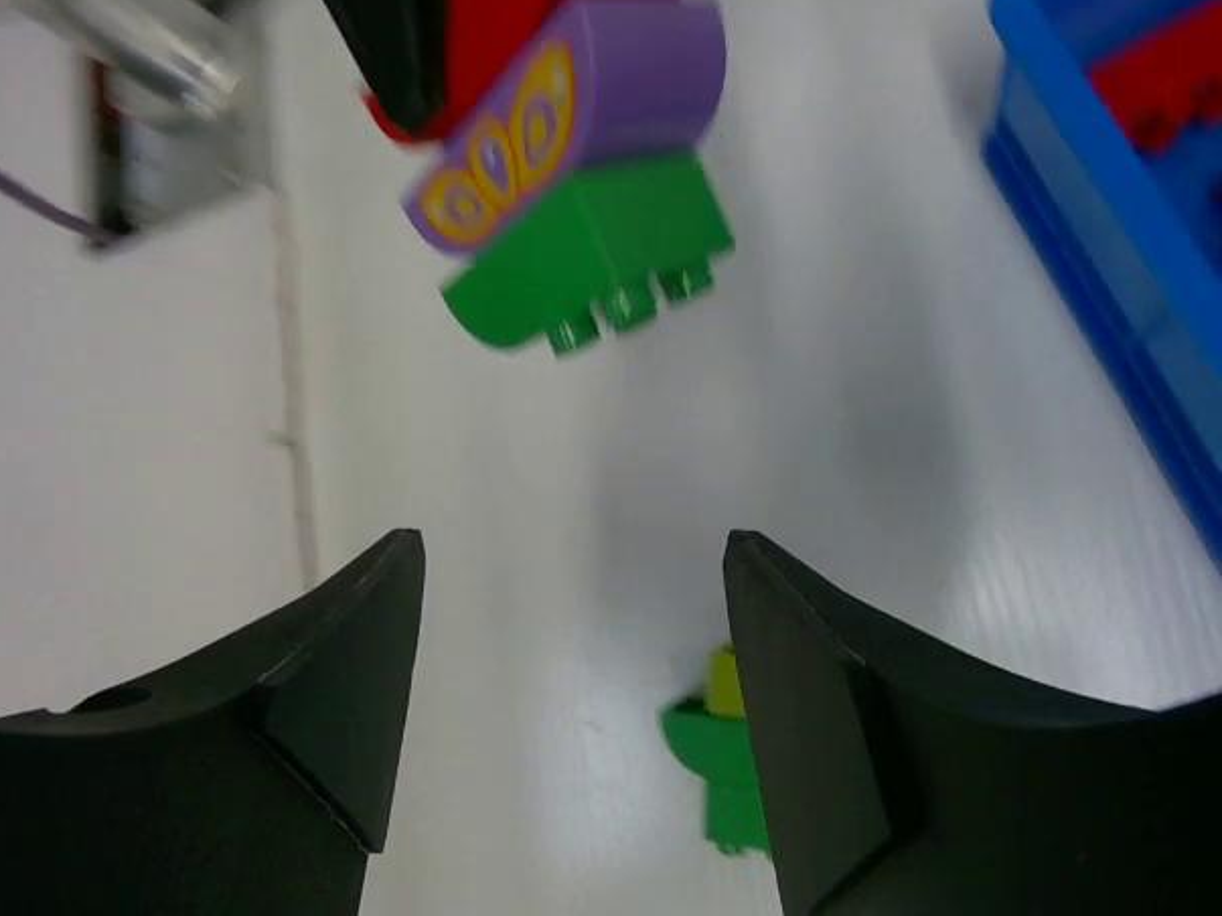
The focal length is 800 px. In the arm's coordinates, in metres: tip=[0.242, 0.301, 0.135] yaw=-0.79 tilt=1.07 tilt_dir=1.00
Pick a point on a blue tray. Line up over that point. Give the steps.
Blue tray: at (1125, 225)
Where the gripper would land: (732, 566)
Gap right in the image ≈ 0.110 m
Gap up in the image ≈ 0.073 m
Image right, in the arm's axes = (cos(yaw), sin(yaw)) = (cos(-0.79), sin(-0.79)) = (0.704, -0.710)
Image up, in the arm's axes = (-sin(yaw), cos(yaw)) = (0.710, 0.704)
Move = gap right × image right + gap up × image up = 0.110 × (0.704, -0.710) + 0.073 × (0.710, 0.704) = (0.129, -0.027) m
Goal = tip + move = (0.242, 0.301) + (0.129, -0.027) = (0.371, 0.274) m
Distance to move = √(0.129² + (-0.027)²) = 0.132 m
Lined up already (within 0.02 m)? 0.132 ≥ 0.02, so no
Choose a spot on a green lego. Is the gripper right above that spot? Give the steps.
Green lego: at (621, 225)
Where the gripper would land: (732, 566)
Gap right in the image ≈ 0.020 m, after correcting for the viewing angle (in raw pixels, the point is left of the landing spot)
Gap up in the image ≈ 0.049 m
Image right, in the arm's axes = (cos(yaw), sin(yaw)) = (cos(-0.79), sin(-0.79)) = (0.704, -0.710)
Image up, in the arm's axes = (-sin(yaw), cos(yaw)) = (0.710, 0.704)
Move = gap right × image right + gap up × image up = 0.020 × (0.704, -0.710) + 0.049 × (0.710, 0.704) = (0.049, 0.020) m
Goal = tip + move = (0.242, 0.301) + (0.049, 0.020) = (0.291, 0.321) m
Distance to move = √(0.049² + 0.020²) = 0.053 m
Lined up (within 0.02 m)? 0.053 ≥ 0.02, so no
